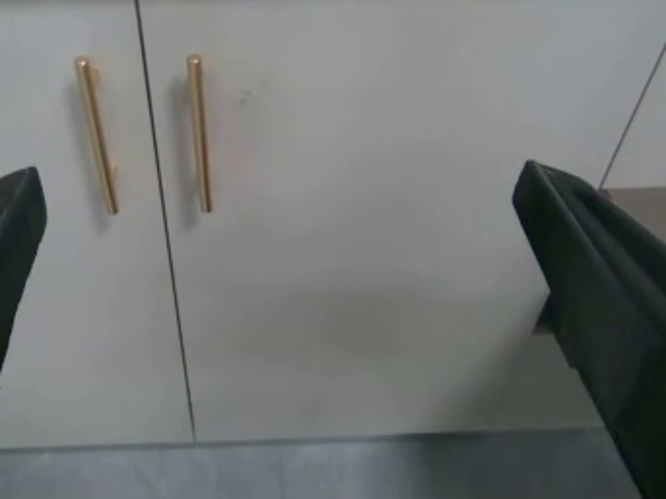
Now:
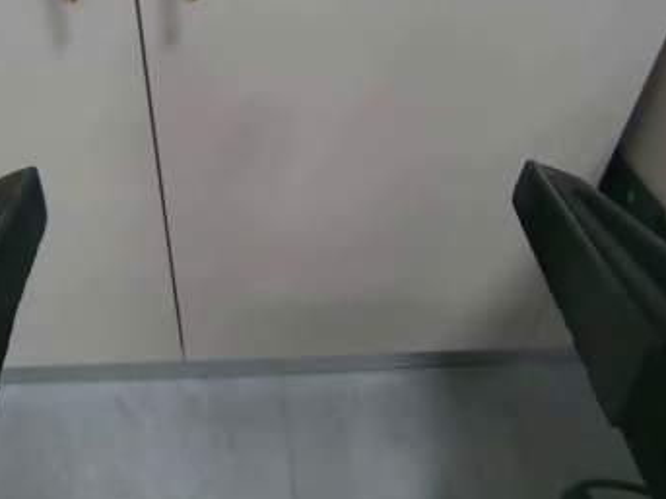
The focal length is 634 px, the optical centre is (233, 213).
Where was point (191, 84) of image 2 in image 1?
[204, 252]
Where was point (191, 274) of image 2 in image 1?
[202, 378]
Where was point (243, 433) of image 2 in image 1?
[245, 497]
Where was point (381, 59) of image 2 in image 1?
[358, 235]
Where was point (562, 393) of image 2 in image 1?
[523, 462]
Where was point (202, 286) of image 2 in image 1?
[211, 386]
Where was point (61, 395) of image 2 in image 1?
[87, 459]
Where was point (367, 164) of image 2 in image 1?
[349, 303]
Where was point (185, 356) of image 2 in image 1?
[195, 436]
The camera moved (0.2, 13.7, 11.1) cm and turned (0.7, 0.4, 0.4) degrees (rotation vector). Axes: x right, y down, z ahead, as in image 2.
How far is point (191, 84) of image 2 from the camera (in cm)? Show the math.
Same point in image 1: (204, 252)
Lens distortion: small
Without the rotation = (204, 252) rotated by (-0.7, -0.4, -0.4) degrees = (200, 260)
Shift in y = 260 - 84 = 176 px
Pixels from centre = 260 - 213 = 47 px
Depth = (focal length * move down - pixels from centre * move ahead) / shift = (634 * 13.7 - 47 * 11.1) / 176 = (8685.8 - 521.7) / 176 = 8164.1 / 176 = 46.4 cm
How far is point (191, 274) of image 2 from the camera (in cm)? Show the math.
Same point in image 1: (202, 378)
Lens distortion: small
Without the rotation = (202, 378) rotated by (-0.7, -0.4, -0.4) degrees = (199, 387)
Shift in y = 387 - 274 = 113 px
Pixels from centre = 387 - 213 = 174 px
Depth = (focal length * move down - pixels from centre * move ahead) / shift = (634 * 13.7 - 174 * 11.1) / 113 = (8685.8 - 1931.4) / 113 = 6754.4 / 113 = 59.8 cm
